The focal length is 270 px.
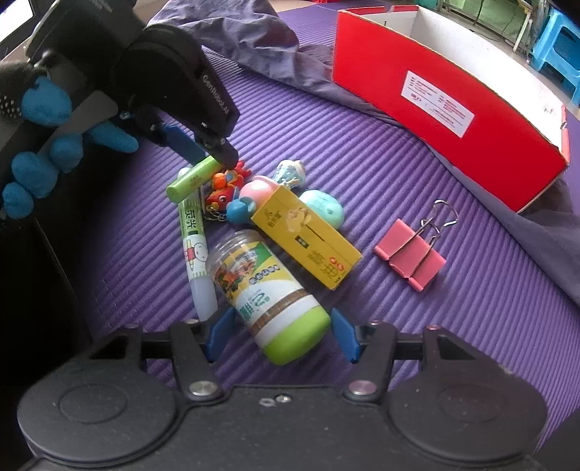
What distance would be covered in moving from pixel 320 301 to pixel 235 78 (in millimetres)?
335

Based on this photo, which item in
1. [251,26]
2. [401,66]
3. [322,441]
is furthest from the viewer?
[251,26]

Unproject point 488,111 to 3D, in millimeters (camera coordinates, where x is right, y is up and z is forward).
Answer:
(184, 124, 170)

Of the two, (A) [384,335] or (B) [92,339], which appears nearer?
(A) [384,335]

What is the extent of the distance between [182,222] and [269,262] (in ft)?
0.29

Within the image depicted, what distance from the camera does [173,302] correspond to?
19.3cm

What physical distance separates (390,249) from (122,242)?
0.764 feet

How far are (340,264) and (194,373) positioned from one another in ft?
0.41

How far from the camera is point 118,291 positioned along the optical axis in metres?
0.20

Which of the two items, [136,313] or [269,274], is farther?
[136,313]

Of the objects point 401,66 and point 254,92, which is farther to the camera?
point 254,92

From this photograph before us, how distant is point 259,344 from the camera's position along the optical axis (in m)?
0.15

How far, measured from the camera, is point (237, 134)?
274mm

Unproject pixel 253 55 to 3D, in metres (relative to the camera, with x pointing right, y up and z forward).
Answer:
(-0.045, 0.265, 0.305)

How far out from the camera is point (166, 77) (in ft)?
0.34

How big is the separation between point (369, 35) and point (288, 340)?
29.6 centimetres

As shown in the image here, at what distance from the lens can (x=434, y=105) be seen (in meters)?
0.22

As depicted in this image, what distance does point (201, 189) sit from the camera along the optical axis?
22.5 centimetres

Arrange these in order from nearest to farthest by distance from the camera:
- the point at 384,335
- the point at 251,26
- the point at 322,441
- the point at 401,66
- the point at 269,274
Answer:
the point at 322,441 < the point at 384,335 < the point at 269,274 < the point at 401,66 < the point at 251,26

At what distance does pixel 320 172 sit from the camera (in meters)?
0.25

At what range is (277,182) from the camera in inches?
8.61

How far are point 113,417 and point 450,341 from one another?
100mm

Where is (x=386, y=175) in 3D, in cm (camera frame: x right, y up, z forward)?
(9.9, 7.1, 24.7)
